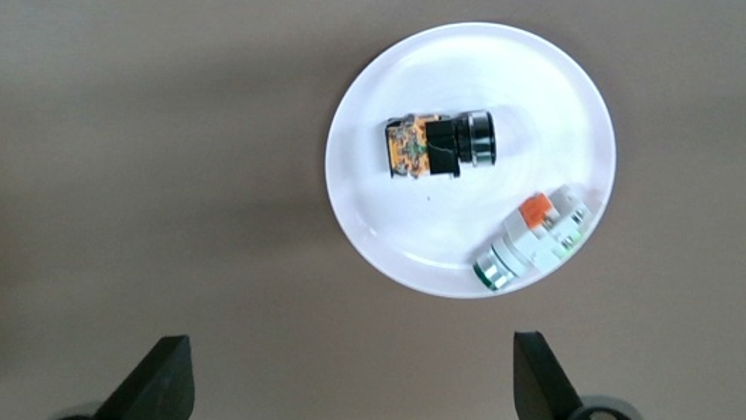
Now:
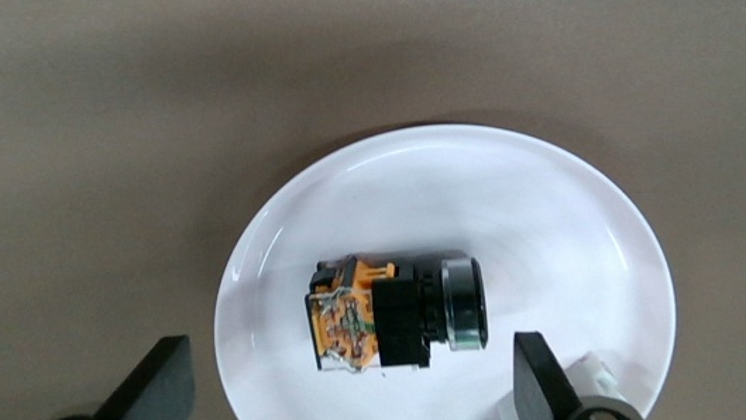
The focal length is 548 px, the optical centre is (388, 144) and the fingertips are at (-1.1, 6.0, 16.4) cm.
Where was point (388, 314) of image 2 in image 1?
[436, 138]
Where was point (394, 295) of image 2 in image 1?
[439, 128]
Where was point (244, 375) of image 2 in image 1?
[341, 191]
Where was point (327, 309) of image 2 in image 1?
[398, 137]
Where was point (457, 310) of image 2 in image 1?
[478, 140]
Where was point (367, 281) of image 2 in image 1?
[422, 124]
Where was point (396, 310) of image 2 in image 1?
[441, 136]
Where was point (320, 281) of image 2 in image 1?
[393, 123]
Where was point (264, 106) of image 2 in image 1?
[357, 17]
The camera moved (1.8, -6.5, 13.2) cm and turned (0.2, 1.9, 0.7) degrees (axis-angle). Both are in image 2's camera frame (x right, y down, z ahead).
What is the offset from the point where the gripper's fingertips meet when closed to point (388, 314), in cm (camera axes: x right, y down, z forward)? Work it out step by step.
Same point in image 1: (436, 138)
Lens distortion: small
Without the rotation = (436, 138) rotated by (-0.2, -1.9, -0.7) degrees = (418, 139)
Parallax in y = 139 - 314 = -175 px
Pixels from centre = 139 - 144 = -5 px
Depth = (focal length · move down - pixels from centre · move ahead) / parallax = (548 · (-6.5) - (-5) · 13.2) / (-175) = (-3562 - (-66)) / (-175) = -3496 / (-175) = 20.0 cm
Right of the camera = (x - centre x) · depth / focal length = (388 - 388) · 20.0 / 548 = 0.0 cm
Down from the camera = (y - centre y) · depth / focal length = (314 - 144) · 20.0 / 548 = 6.2 cm
Offset = (right, down, depth) - fingertips = (0.0, 6.2, 20.0) - (-1.1, 6.0, 16.4) = (1.1, 0.2, 3.6) cm
Between the fingers? no
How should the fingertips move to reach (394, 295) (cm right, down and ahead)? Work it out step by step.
Same point in image 1: (439, 128)
Lens distortion: small
Without the rotation = (439, 128) rotated by (-0.2, -1.9, -0.7) degrees = (421, 129)
Parallax in y = 129 - 295 = -166 px
Pixels from centre = 129 - 144 = -15 px
Depth = (focal length · move down - pixels from centre · move ahead) / parallax = (548 · (-6.5) - (-15) · 13.2) / (-166) = (-3562 - (-198)) / (-166) = -3364 / (-166) = 20.3 cm
Right of the camera = (x - centre x) · depth / focal length = (394 - 388) · 20.3 / 548 = 0.2 cm
Down from the camera = (y - centre y) · depth / focal length = (295 - 144) · 20.3 / 548 = 5.6 cm
Offset = (right, down, depth) - fingertips = (0.2, 5.6, 20.3) - (-1.1, 6.0, 16.4) = (1.3, -0.4, 3.9) cm
Between the fingers? no
